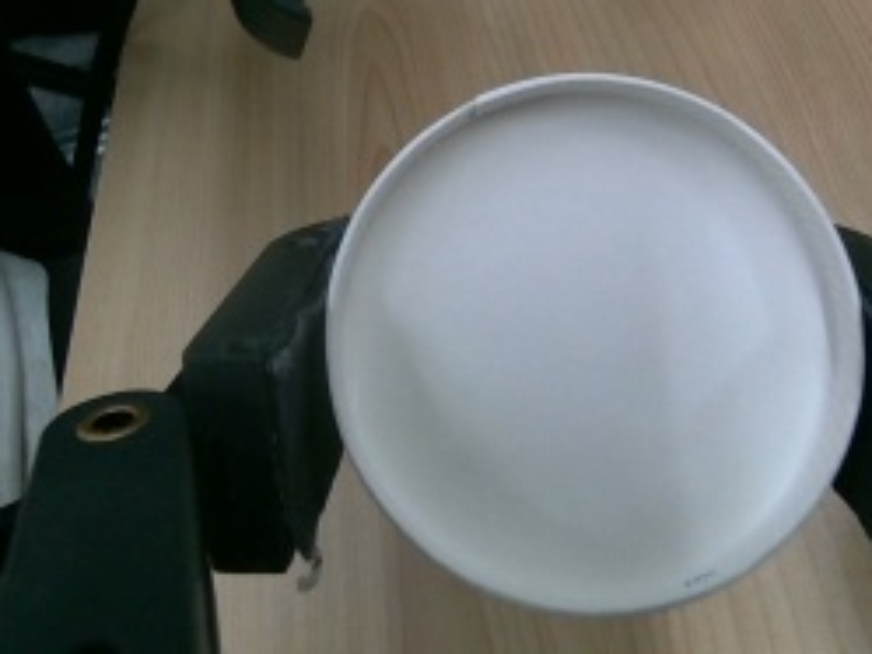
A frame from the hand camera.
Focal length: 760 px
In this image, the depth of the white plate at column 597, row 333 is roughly 0.077 m.
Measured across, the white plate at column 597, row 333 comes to 0.052 m.
